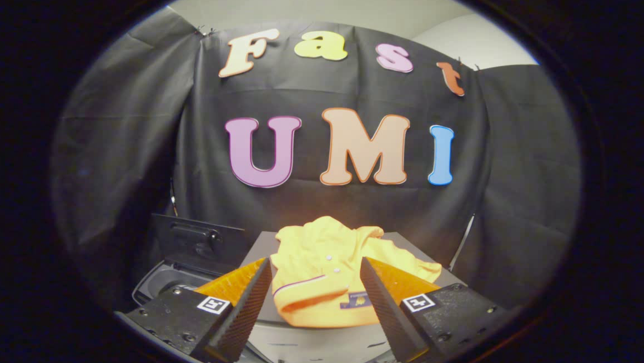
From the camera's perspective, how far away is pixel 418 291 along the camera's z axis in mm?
73

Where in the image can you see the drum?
[169,282]

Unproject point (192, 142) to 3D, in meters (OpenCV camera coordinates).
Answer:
(-0.526, -0.187, 0.593)

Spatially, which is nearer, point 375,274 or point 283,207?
point 375,274

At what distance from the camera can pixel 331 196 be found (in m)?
0.65

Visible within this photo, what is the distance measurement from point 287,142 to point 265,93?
24.2cm

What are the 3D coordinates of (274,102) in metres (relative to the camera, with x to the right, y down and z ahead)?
(-0.172, -0.334, 0.592)

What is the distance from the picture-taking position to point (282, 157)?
0.63 meters

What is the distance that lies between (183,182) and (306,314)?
732 mm

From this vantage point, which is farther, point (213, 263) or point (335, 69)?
point (335, 69)

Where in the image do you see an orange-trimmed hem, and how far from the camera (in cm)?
[305,290], 16.9 cm

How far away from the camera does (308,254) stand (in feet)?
0.95

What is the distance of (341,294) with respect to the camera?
0.18 metres

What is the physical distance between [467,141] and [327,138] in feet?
2.23

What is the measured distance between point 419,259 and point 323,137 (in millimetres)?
514

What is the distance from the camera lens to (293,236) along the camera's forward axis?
0.36m

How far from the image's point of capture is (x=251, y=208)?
25.86 inches

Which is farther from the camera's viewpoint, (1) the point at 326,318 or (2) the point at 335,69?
(2) the point at 335,69

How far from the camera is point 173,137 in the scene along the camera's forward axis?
1.756 ft
